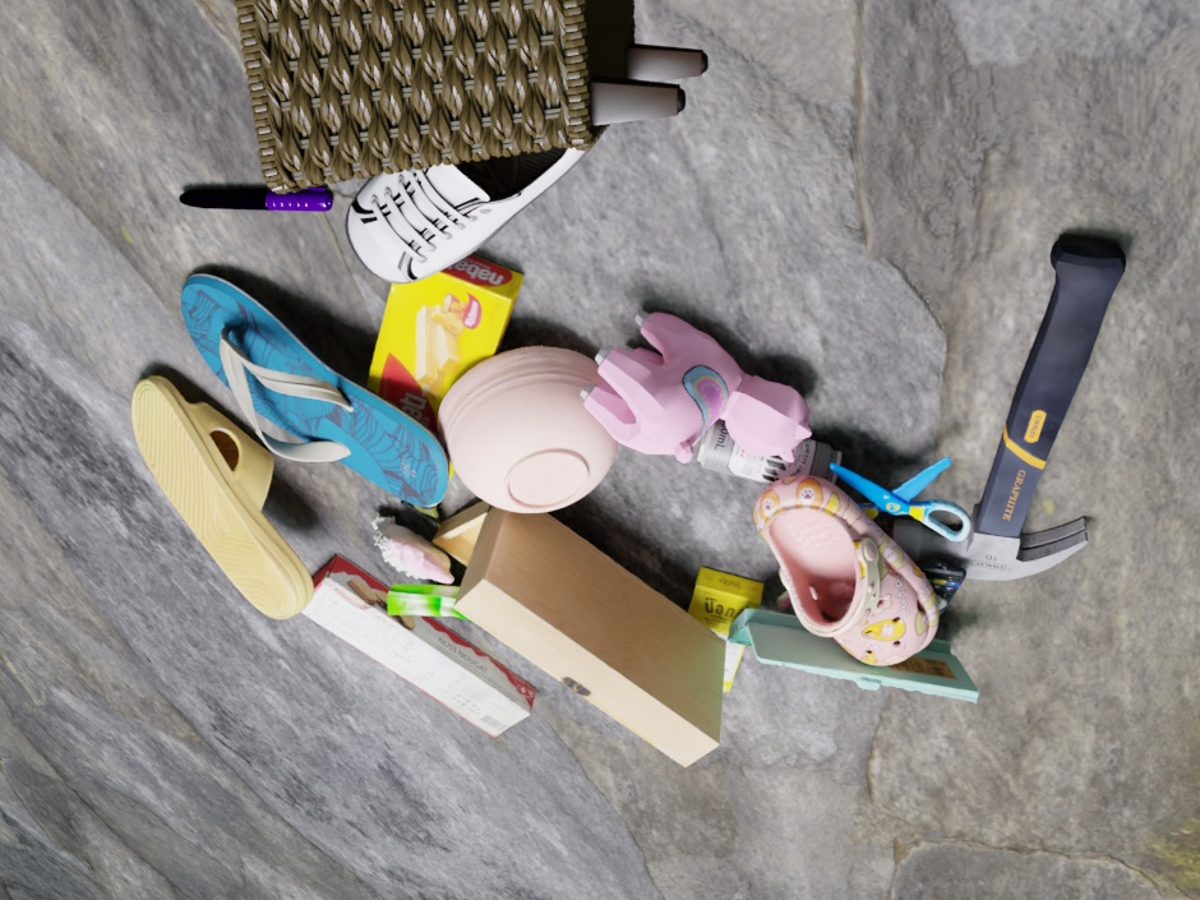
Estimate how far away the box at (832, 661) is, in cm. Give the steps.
Edges: (727, 639), (974, 682)
Physical size across the view ≈ 21.5 cm
Apparent size = √((974 - 727)² + (682 - 639)²) = 251 px
Focal length ≈ 1170 px
Distance from the camera = focal length · physical size / apparent size = 1170 · 21.5 / 251 = 100.2 cm
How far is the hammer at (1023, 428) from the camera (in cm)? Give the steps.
Edges: (1113, 239), (928, 561)
Physical size across the view ≈ 27.0 cm
Apparent size = √((1113 - 928)² + (561 - 239)²) = 371 px
Distance from the camera = focal length · physical size / apparent size = 1170 · 27.0 / 371 = 85.1 cm
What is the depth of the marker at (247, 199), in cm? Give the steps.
Edges: (179, 198), (333, 200)
Physical size across the view ≈ 12.0 cm
Apparent size = √((333 - 179)² + (200 - 198)²) = 154 px
Distance from the camera = focal length · physical size / apparent size = 1170 · 12.0 / 154 = 91.2 cm
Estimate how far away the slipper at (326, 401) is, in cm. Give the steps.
Edges: (181, 306), (440, 503)
Physical size across the view ≈ 26.8 cm
Apparent size = √((440 - 181)² + (503 - 306)²) = 325 px
Distance from the camera = focal length · physical size / apparent size = 1170 · 26.8 / 325 = 96.5 cm
